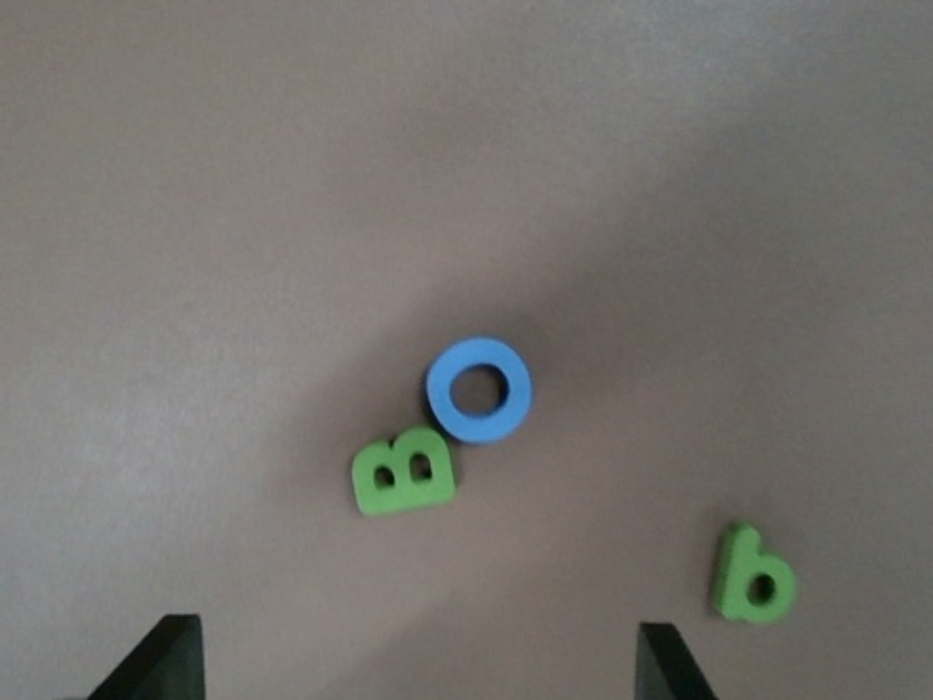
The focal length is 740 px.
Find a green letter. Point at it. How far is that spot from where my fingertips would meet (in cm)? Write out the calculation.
Where the fingertips would meet: at (420, 657), depth: about 16.4 cm
Green letter: at (387, 480), depth: about 24.0 cm
Forward = object depth - fingertip depth = 24.0 - 16.4 = 7.6 cm
Right of the fingertips: about -1.5 cm
Down from the fingertips: about -2.9 cm
Distance = sqrt(forward^2 + right^2 + down^2) = sqrt(7.6^2 + (-1.5)^2 + (-2.9)^2) = 8.3 cm
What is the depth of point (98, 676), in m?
0.243
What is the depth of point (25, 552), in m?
0.235
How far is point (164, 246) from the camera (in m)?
0.225
